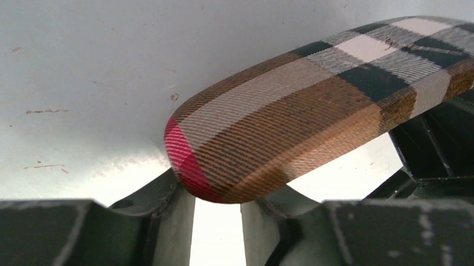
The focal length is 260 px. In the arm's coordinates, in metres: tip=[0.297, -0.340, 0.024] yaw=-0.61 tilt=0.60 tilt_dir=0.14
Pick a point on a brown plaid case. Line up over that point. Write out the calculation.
Brown plaid case: pixel (279, 118)
Going straight down, the gripper lands at: (207, 142)
Error right in the image: about 0.001 m
Error up in the image: about 0.044 m
Image right, in the arm's axes = (cos(yaw), sin(yaw)) = (cos(-0.61), sin(-0.61)) = (0.820, -0.573)
Image up, in the arm's axes = (-sin(yaw), cos(yaw)) = (0.573, 0.820)
Move = error right * image right + error up * image up = 0.001 * (0.820, -0.573) + 0.044 * (0.573, 0.820) = (0.026, 0.036) m
Goal = tip + move = (0.297, -0.340) + (0.026, 0.036) = (0.323, -0.304) m
Length of the move = sqrt(0.026^2 + 0.036^2) = 0.044 m
Lined up before the move (within 0.02 m)? 0.044 >= 0.02, so no
